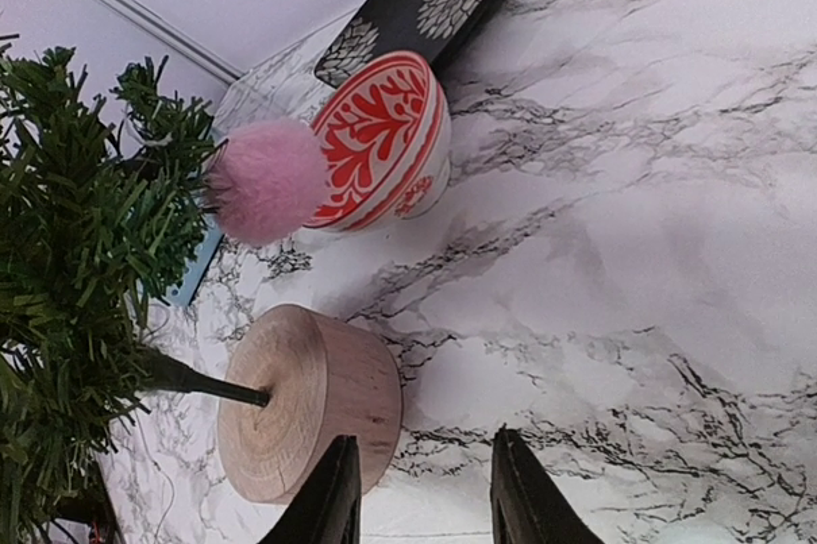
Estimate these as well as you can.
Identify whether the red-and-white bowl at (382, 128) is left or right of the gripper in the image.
Left, I think.
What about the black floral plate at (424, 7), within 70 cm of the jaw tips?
Yep
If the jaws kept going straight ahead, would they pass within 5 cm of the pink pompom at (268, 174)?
Nope
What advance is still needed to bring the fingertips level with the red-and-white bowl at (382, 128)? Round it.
About 24 cm along the axis.
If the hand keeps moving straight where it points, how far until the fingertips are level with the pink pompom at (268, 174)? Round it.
12 cm along the approach axis.
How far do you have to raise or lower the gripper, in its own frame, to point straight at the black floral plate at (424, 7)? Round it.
Go 9 cm up.
